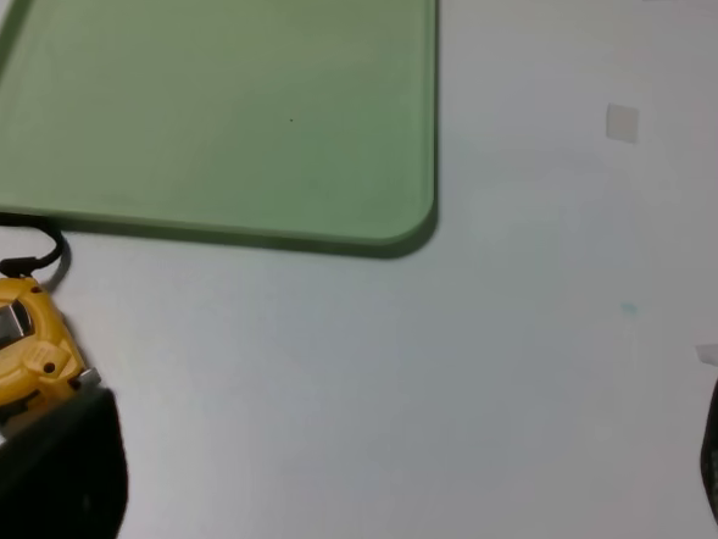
Robot, how far forward along the approach axis is the yellow tape measure at (26,346) from your fingertips in mm? Answer in JSON.
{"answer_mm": 194}
What's the left-right separation from the fingertips to the yellow tape measure at (26,346) in mm? Answer in JSON. Positive means right.
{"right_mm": -165}
